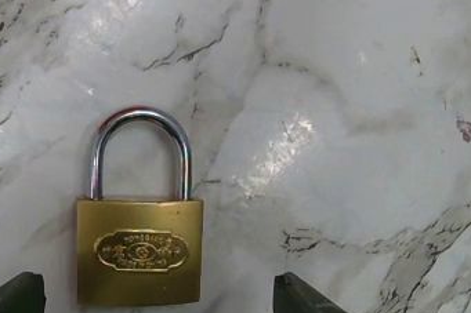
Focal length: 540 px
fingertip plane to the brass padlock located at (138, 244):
1.3 cm
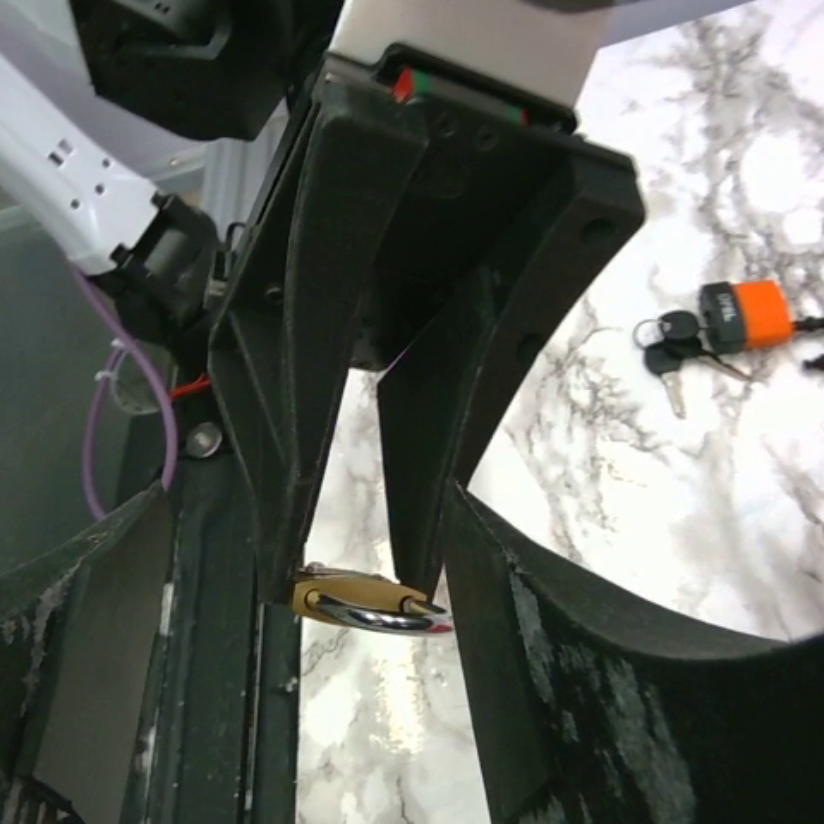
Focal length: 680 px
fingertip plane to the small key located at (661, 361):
22.0 cm
